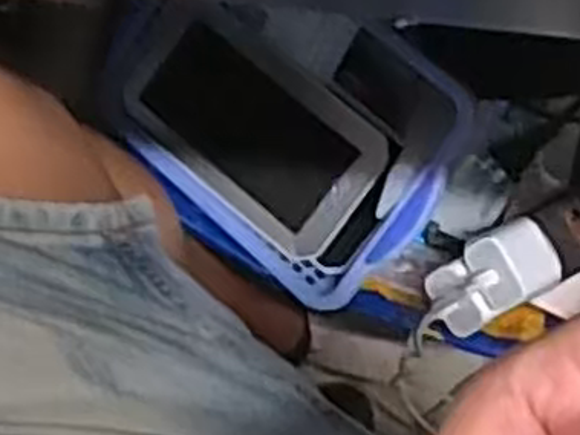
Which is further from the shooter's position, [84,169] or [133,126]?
[133,126]

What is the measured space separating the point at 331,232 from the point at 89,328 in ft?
0.881

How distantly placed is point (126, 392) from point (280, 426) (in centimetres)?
6.2

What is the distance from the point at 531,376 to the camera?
25.0 centimetres

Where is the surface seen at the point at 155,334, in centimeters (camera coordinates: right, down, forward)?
(-5.3, 4.6, 43.4)

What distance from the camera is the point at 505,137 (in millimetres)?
675

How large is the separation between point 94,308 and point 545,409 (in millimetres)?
223

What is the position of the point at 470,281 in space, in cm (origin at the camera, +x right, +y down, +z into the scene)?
(10.3, 3.6, 62.7)

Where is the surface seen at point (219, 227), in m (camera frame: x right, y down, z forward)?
(-0.044, 0.006, 0.687)

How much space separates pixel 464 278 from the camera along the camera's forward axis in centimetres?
63.2

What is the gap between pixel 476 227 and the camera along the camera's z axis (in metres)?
0.699

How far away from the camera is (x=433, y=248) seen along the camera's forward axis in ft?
2.355

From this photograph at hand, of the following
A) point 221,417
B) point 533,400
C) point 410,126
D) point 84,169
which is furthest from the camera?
point 410,126

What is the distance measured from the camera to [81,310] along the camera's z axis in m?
0.423

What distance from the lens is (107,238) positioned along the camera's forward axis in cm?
45.0

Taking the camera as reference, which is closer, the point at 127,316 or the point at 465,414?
the point at 465,414

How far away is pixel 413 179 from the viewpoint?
619 millimetres

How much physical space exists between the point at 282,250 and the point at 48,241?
256 mm

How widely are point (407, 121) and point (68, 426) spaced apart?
0.326 m

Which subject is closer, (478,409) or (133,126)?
(478,409)

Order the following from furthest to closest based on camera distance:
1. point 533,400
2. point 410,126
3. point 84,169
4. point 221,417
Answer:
point 410,126 > point 84,169 > point 221,417 > point 533,400

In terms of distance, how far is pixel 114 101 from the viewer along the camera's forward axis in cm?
70.8

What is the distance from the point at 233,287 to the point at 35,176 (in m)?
0.374
